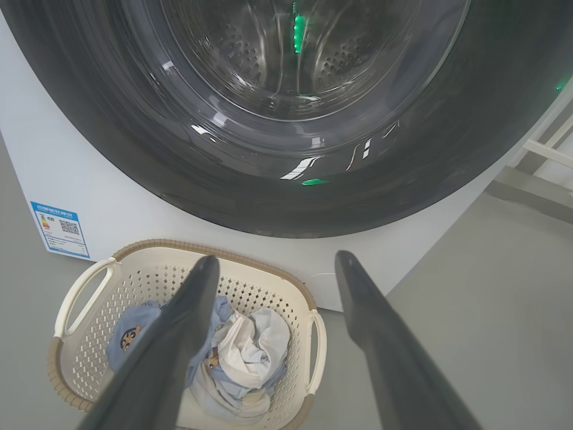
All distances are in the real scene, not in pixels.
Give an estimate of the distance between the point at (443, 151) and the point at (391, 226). 0.145 meters
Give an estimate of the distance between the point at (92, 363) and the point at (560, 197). 1.645 meters
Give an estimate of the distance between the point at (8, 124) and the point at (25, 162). 0.052 meters
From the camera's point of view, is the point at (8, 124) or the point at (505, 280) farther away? The point at (505, 280)
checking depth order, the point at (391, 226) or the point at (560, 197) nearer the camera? The point at (391, 226)
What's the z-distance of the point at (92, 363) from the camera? 0.349 meters
